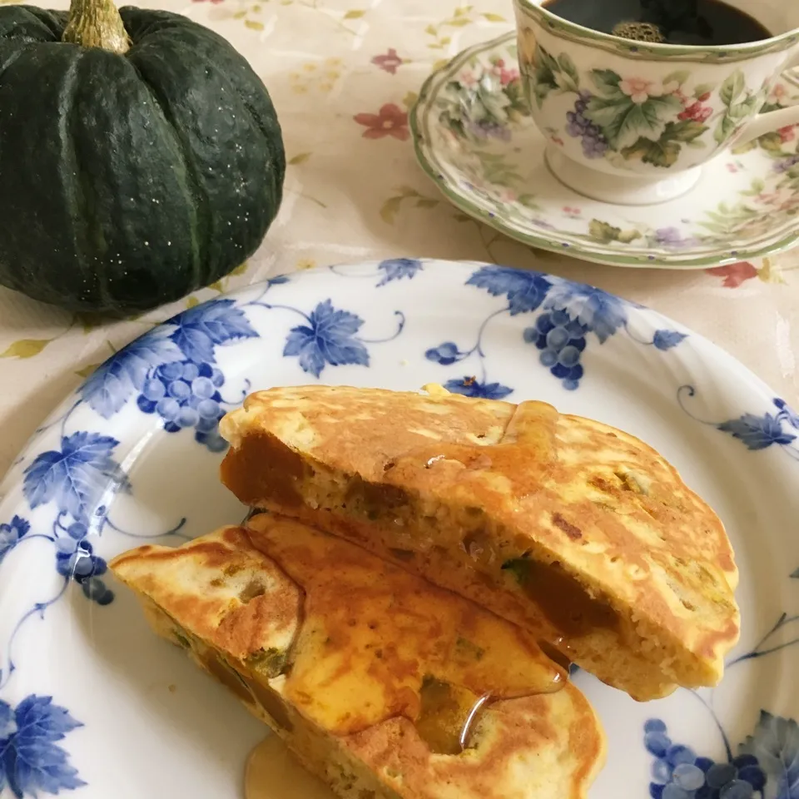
[request] Could you estimate how far the pancake located at column 507, row 518 is from the camera?
[reply] Roughly 25.0 centimetres.
[request] quick q: pixel column 301, row 568 under 10 centimetres from the cam? True or false?
[reply] false
[request] Checking: how far is pixel column 729, row 14 from my camera right now?
[reply] It's 34.0 centimetres away.
[request] I want to know how far pixel column 73, row 588 is from the camera.
[reply] 26.8 centimetres, roughly.
[request] Please determine how far apart pixel column 687, row 448 and the pancake located at column 507, row 518 are.
[reply] I get 7.3 centimetres.
[request] Estimate the camera's range to pixel column 687, row 448.
[reply] Depth: 30.1 centimetres.
